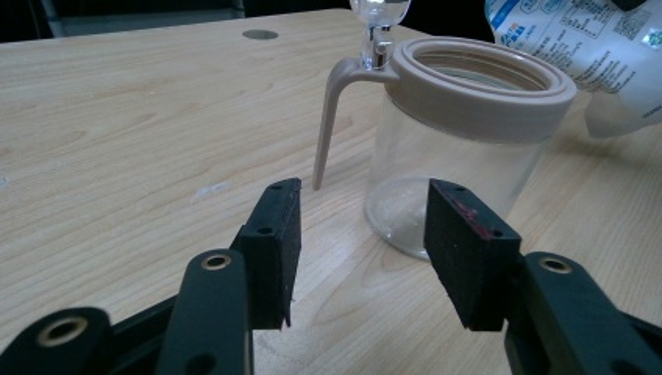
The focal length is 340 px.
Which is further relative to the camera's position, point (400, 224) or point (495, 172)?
point (400, 224)

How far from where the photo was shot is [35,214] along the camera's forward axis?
18.1 centimetres

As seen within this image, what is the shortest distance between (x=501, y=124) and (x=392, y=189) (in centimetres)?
6.2

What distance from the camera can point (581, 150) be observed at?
0.957 ft

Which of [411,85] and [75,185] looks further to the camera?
[75,185]

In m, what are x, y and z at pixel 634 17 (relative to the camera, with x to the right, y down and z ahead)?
(0.202, -0.113, 0.225)

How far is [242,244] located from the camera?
7.3cm

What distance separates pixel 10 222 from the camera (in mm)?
175

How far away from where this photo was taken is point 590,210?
228mm

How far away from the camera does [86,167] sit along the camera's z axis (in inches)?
8.44

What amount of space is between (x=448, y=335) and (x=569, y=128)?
0.278m

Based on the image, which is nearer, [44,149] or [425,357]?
[425,357]

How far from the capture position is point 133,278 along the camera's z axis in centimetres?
15.6

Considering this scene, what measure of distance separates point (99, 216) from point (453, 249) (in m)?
0.186

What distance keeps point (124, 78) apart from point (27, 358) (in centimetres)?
34.0

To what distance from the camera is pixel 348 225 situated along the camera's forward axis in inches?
7.72

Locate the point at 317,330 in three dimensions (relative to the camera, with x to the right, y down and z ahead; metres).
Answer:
(-0.006, 0.061, 0.145)
